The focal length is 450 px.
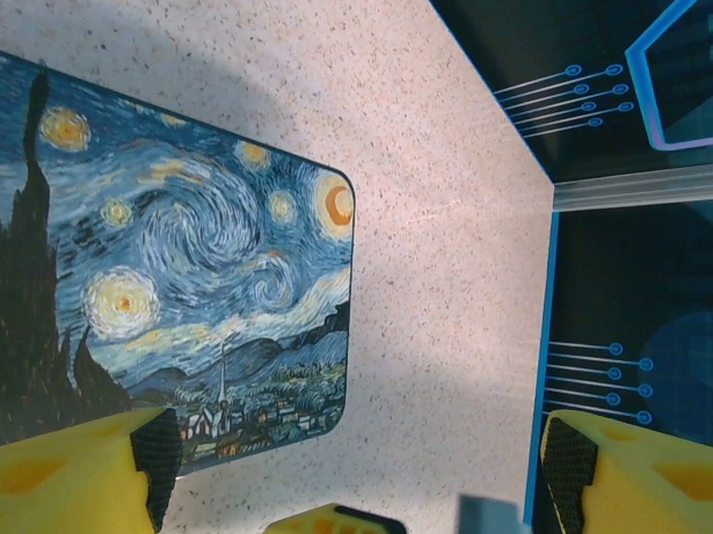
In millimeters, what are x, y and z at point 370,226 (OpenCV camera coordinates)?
(11, -33, 365)

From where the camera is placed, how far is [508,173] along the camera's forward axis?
592mm

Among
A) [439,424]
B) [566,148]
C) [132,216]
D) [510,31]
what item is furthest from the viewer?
[566,148]

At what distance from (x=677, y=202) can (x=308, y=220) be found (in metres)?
0.704

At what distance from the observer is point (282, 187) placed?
0.195m

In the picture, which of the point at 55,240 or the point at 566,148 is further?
the point at 566,148

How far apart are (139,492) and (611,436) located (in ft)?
0.272

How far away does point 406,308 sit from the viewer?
1.325 feet

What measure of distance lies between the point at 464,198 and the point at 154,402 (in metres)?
0.408

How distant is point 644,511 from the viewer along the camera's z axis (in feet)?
0.206

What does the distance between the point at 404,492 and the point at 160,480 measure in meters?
0.357

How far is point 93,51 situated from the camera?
0.207 meters

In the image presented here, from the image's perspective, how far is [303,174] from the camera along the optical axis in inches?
8.07

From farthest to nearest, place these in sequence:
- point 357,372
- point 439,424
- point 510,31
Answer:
point 510,31 → point 439,424 → point 357,372

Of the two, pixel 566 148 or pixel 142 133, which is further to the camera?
pixel 566 148

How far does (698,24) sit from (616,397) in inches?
18.96

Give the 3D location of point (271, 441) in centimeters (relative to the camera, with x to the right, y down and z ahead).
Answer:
(-3.6, 7.4, 19.0)

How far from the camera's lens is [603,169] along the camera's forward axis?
28.05 inches

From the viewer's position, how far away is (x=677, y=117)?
1.883 ft

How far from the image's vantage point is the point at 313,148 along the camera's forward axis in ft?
1.039

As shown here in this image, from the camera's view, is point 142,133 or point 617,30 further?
point 617,30

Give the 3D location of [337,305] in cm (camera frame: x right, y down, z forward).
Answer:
(-0.9, 1.9, 22.2)

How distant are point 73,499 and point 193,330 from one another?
0.339ft
